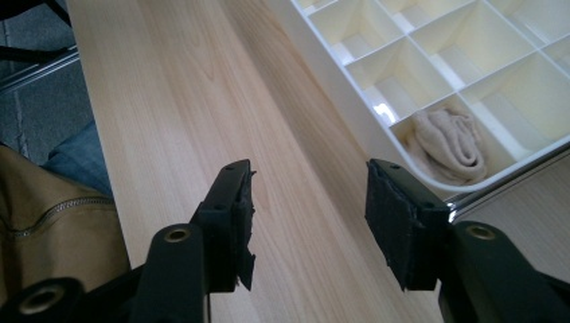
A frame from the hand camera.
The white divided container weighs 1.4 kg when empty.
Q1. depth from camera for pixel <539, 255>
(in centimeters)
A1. Roughly 20.1 centimeters.

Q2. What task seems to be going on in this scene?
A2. A gripper seems to be being used to sort rolled cloth items into compartments.

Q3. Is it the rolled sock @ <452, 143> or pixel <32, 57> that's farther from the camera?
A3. Pixel <32, 57> sits farther back.

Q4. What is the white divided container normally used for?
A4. Storing and organizing small items

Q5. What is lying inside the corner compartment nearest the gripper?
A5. A rolled beige piece of fabric is in the corner compartment.

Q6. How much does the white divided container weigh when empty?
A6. 1.4 kg

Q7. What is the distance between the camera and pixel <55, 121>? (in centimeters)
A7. Depth: 119.0 centimeters.

